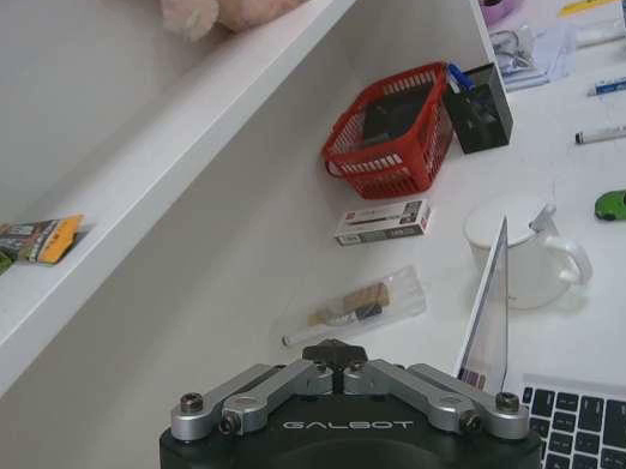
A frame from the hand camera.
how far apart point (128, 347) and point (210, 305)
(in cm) Approximately 12cm.
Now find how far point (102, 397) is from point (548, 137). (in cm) 69cm or so.
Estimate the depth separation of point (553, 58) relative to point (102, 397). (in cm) Close to 39cm.
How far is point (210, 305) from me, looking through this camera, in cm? The depth is 61cm.
